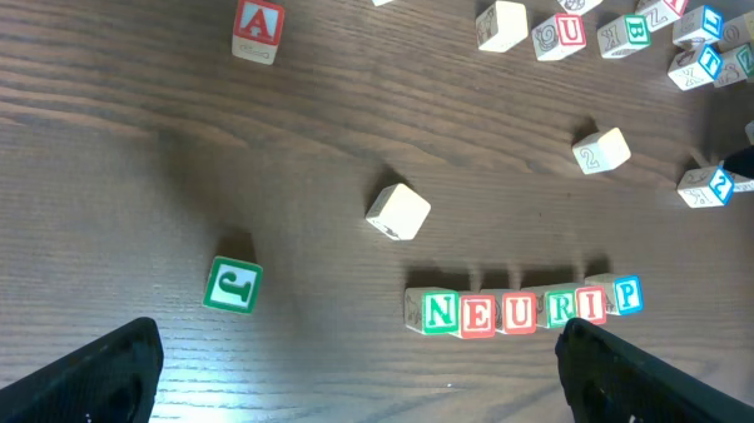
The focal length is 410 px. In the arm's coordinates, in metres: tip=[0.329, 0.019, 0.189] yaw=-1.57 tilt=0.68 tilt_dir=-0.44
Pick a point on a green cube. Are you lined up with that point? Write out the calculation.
Green cube: at (234, 279)
Going straight down, the gripper lands at: (260, 286)
Error right in the picture ≈ -0.019 m
Error up in the picture ≈ 0.006 m
Picture right, in the arm's axes = (cos(yaw), sin(yaw)) = (cos(-1.57), sin(-1.57)) = (0.001, -1.000)
Picture up, in the arm's axes = (-sin(yaw), cos(yaw)) = (1.000, 0.001)
Move = error right × picture right + error up × picture up = -0.019 × (0.001, -1.000) + 0.006 × (1.000, 0.001) = (0.006, 0.019) m
Target = tip + move = (0.329, 0.019) + (0.006, 0.019) = (0.335, 0.038) m
Length of the move = √(0.006² + 0.019²) = 0.01992 m
Lined up (within 0.02 m)? 0.01992 < 0.02, so yes
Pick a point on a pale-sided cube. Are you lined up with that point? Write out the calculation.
Pale-sided cube: at (501, 23)
Going straight down, the gripper lands at: (260, 286)
Error right in the picture ≈ 0.181 m
Error up in the picture ≈ 0.213 m
Picture right, in the arm's axes = (cos(yaw), sin(yaw)) = (cos(-1.57), sin(-1.57)) = (0.001, -1.000)
Picture up, in the arm's axes = (-sin(yaw), cos(yaw)) = (1.000, 0.001)
Move = error right × picture right + error up × picture up = 0.181 × (0.001, -1.000) + 0.213 × (1.000, 0.001) = (0.213, -0.181) m
Target = tip + move = (0.329, 0.019) + (0.213, -0.181) = (0.542, -0.162) m
Length of the move = √(0.213² + (-0.181)²) = 0.280 m
Lined up (within 0.02 m)? 0.280 ≥ 0.02, so no
